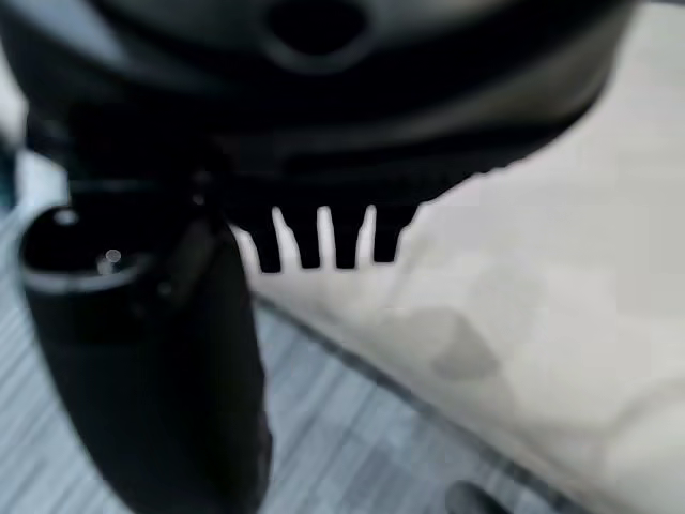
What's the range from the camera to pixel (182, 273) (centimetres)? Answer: 6.3 cm
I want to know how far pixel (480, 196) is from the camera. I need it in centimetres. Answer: 21.5 cm
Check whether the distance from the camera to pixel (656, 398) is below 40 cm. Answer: Yes
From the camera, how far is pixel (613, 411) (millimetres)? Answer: 158 mm
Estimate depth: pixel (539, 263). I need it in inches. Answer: 7.4 in
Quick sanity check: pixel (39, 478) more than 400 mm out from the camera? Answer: Yes
